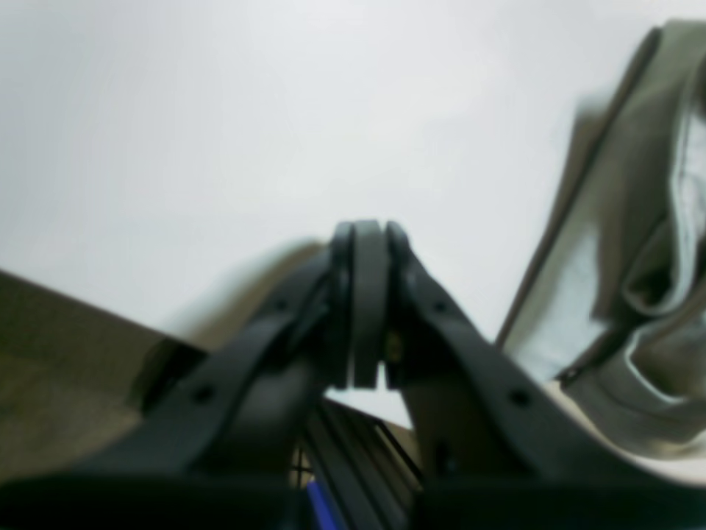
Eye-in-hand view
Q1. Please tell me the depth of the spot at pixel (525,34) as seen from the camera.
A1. 133mm

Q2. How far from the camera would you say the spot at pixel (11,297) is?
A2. 694mm

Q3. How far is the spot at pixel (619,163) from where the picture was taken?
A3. 167mm

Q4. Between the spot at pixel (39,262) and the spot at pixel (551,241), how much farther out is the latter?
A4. 75mm

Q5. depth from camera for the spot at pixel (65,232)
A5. 98mm

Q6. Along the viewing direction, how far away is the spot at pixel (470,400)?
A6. 66mm

